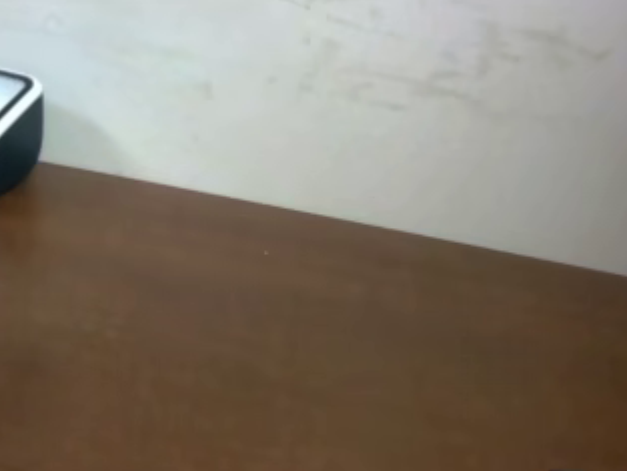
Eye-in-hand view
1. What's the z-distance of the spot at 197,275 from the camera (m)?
0.487
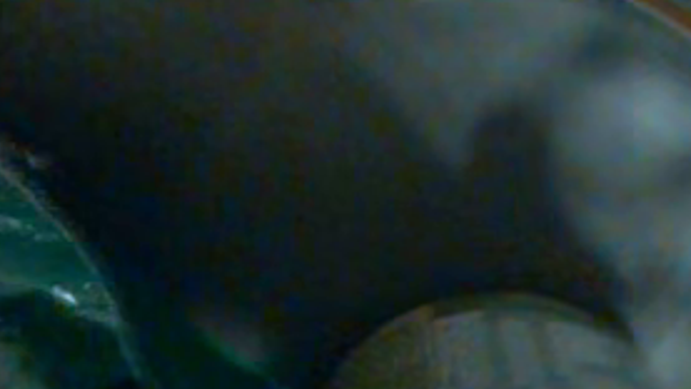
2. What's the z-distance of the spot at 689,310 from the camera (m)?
0.137
